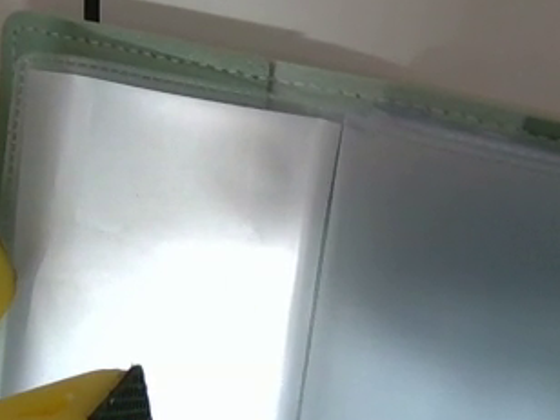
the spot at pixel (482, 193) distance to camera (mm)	115
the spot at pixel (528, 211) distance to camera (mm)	112
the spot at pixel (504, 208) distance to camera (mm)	114
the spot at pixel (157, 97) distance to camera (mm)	134
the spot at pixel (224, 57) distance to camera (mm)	134
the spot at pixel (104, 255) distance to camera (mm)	148
